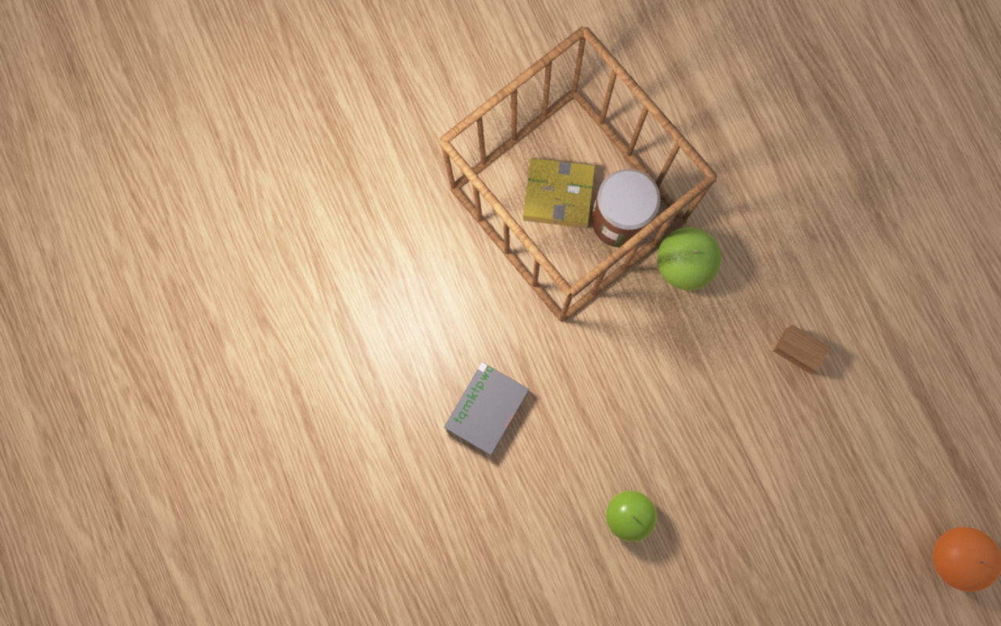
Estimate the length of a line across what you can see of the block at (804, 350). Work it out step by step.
Real size: about 5.8 cm
Edge pixels: (781, 337), (822, 361)
Size in the image = sqrt((822 - 781)^2 + (361 - 337)^2) = 48 px
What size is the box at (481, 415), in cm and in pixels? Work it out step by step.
Real size: about 9.2 cm
Edge pixels: (467, 440), (505, 376)
Size in the image = sqrt((505 - 467)^2 + (440 - 376)^2) = 74 px
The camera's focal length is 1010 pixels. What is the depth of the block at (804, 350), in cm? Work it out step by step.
Depth = focal length * real size / size in the image = 1010 * 5.8 / 48 = 122.0 cm
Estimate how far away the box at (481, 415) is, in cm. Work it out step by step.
Depth = focal length * real size / size in the image = 1010 * 9.2 / 74 = 125.6 cm
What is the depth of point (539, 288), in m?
1.272
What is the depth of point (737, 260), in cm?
128.5
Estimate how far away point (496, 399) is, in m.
1.235
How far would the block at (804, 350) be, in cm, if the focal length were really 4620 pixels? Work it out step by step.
Depth = focal length * real size / size in the image = 4620 * 5.8 / 48 = 558.2 cm
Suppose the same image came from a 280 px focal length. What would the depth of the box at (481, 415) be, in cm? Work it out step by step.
Depth = focal length * real size / size in the image = 280 * 9.2 / 74 = 34.8 cm
